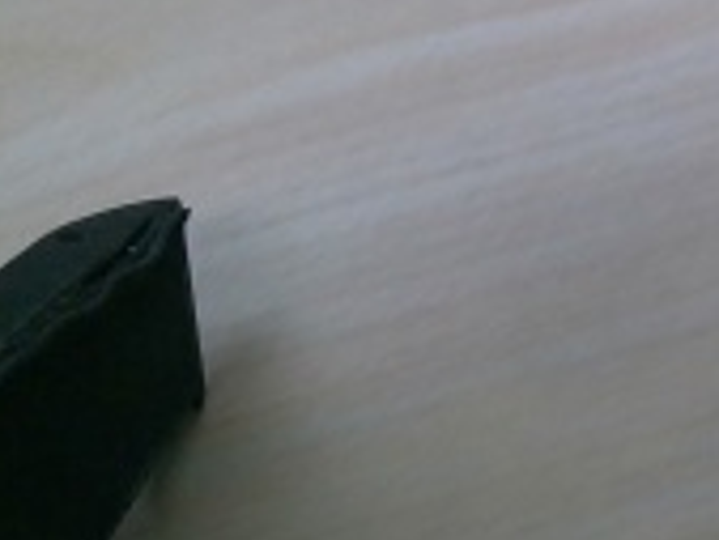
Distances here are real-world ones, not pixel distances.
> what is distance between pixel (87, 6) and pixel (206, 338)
~4.9 centimetres
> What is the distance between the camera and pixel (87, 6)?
~12.5 centimetres
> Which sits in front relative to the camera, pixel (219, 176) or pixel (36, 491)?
Pixel (36, 491)
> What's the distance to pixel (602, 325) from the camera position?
~10.1 centimetres
